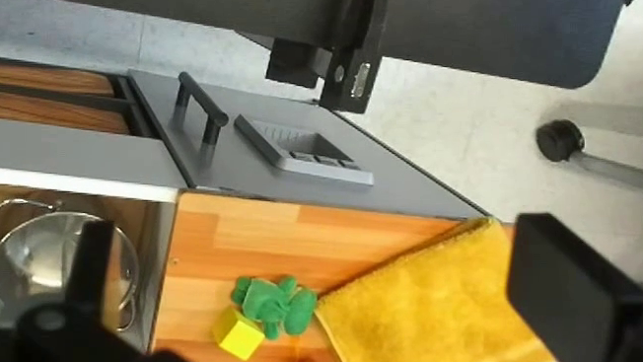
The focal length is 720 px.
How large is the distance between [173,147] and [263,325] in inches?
7.55

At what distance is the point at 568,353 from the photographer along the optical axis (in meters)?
0.148

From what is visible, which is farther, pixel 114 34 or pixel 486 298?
pixel 114 34

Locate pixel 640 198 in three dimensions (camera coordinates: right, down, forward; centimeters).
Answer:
(57.6, 3.2, 145.7)

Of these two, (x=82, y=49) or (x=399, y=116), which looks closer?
(x=82, y=49)

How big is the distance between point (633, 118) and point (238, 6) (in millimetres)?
1178

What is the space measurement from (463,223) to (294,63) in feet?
1.082

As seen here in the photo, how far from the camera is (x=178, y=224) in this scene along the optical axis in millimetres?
588

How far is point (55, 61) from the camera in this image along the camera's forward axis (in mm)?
1062

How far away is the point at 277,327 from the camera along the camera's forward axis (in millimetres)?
645

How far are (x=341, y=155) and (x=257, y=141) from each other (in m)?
0.094

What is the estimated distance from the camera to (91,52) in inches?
42.40

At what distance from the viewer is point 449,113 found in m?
1.280

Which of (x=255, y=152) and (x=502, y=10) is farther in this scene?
(x=255, y=152)

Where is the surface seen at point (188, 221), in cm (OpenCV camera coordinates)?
(-11.0, 3.4, 58.9)

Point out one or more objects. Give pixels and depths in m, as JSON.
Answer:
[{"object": "counter", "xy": [218, 244], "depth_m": 0.605}, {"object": "green plush toy", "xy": [275, 306], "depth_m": 0.630}]

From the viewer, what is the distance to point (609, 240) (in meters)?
1.459

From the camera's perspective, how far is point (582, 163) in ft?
4.304
